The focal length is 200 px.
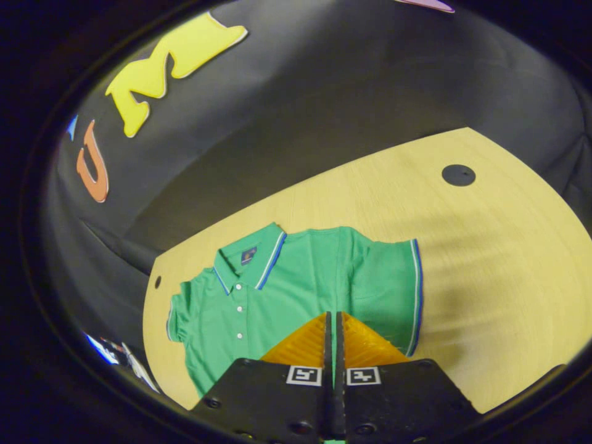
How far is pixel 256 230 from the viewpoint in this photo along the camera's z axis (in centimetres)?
39.2

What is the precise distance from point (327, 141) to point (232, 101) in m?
0.184

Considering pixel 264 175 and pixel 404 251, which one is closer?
pixel 404 251

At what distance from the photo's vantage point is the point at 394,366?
5.3 centimetres

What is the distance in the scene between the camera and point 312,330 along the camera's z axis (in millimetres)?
109

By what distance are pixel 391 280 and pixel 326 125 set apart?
28.2 centimetres

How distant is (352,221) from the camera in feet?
0.921

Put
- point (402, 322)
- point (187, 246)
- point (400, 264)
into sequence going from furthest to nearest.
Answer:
point (187, 246) > point (400, 264) > point (402, 322)

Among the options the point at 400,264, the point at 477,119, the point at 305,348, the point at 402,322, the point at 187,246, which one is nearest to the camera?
the point at 305,348

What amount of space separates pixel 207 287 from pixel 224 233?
153 mm

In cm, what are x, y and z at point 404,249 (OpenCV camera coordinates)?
(12.6, 3.7, 20.5)

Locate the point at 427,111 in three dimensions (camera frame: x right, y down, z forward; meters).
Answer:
(0.219, -0.232, 0.244)

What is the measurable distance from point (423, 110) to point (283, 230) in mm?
356

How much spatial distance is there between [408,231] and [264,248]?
0.225m

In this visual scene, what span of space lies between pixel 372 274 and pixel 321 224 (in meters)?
0.128

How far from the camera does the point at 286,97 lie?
0.787 feet

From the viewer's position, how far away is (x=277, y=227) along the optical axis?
0.344 meters

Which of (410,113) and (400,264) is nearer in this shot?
(400,264)

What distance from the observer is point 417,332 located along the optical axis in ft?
0.446

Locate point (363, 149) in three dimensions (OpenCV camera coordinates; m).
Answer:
(0.123, -0.160, 0.341)

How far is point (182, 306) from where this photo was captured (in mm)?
363

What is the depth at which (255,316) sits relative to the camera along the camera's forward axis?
252mm

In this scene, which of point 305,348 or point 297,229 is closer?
point 305,348
